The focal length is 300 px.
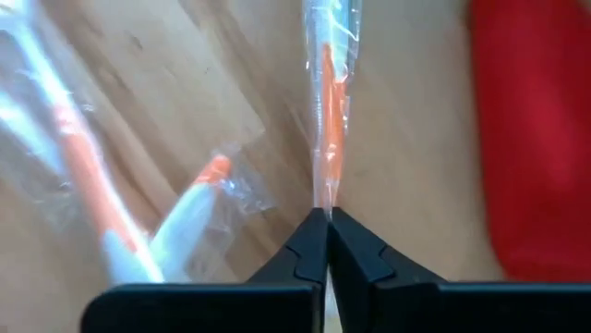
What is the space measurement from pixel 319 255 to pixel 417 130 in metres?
0.075

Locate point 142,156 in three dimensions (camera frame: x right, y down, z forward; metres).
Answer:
(-0.063, -0.004, 0.117)

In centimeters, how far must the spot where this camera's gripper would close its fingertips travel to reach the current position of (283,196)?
2.1

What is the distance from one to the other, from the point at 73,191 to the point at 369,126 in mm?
120

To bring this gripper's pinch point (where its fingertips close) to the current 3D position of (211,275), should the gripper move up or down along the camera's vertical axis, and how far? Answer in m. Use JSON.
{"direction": "down", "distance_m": 0.025}

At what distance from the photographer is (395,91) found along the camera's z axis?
11.9cm

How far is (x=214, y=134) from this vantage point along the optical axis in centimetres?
11.8

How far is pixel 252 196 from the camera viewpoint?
0.389 feet

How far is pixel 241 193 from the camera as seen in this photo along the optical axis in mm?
118

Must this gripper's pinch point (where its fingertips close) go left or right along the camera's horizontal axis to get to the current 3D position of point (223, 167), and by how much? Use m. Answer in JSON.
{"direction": "left", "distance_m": 0.042}

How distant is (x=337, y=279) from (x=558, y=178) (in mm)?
90

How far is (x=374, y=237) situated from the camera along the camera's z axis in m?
0.079

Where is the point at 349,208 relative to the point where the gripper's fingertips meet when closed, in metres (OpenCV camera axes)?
(0.009, -0.002, 0.010)

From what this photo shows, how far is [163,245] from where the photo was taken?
0.377 ft

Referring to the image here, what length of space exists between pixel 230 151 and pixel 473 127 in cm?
9.8

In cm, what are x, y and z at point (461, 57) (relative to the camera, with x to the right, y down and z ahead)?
(6.4, -4.3, 11.9)

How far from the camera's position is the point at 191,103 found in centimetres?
11.8

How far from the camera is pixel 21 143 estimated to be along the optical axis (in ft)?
0.379

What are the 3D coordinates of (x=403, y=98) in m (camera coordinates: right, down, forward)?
(0.041, -0.027, 0.119)

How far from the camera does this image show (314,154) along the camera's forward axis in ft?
0.387

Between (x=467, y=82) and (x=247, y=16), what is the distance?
0.092 metres

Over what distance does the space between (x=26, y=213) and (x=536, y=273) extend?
196 mm
